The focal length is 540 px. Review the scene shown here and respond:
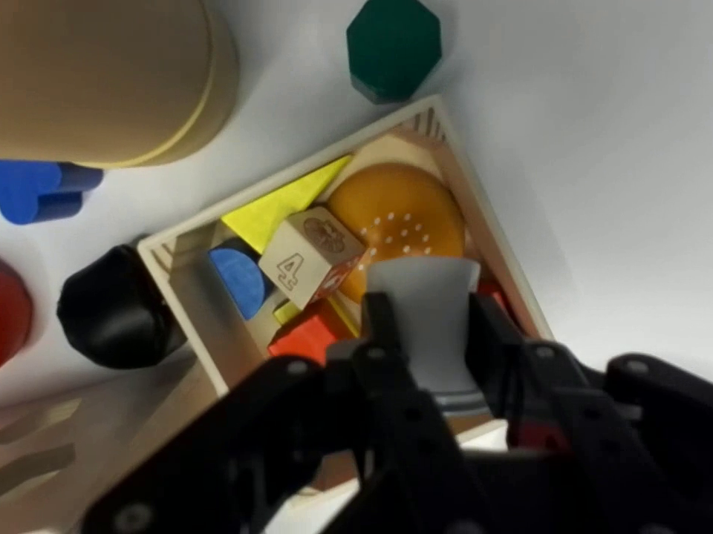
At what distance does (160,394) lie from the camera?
238 mm

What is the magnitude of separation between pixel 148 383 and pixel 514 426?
0.186m

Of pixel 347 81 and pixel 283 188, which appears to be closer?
pixel 283 188

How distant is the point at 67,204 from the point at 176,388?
105mm

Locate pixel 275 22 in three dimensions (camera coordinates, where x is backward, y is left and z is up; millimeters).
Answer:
(-256, 38, 115)

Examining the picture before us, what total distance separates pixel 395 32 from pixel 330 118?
2.23 inches

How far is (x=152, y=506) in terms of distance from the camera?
8.1cm

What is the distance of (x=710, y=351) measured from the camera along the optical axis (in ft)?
0.907

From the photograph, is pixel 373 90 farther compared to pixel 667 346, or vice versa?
pixel 667 346

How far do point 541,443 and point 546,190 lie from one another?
0.588 ft

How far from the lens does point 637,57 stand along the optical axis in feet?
0.833

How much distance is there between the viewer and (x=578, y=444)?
0.092 metres

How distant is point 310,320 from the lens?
0.231 m

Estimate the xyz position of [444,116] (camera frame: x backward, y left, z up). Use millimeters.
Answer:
(-202, -32, 55)

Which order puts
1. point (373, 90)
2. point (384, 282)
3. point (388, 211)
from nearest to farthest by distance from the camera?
point (384, 282), point (373, 90), point (388, 211)

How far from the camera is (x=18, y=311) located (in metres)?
0.269

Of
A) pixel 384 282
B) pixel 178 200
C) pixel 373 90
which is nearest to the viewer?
pixel 384 282

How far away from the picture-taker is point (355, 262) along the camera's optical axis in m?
0.248

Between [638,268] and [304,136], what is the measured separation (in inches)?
6.81

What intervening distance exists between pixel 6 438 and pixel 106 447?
0.079 meters

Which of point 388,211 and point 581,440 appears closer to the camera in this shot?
point 581,440

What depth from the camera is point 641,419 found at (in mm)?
118

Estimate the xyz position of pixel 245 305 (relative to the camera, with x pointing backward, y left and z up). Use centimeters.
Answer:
(-24.9, 5.1, -1.8)
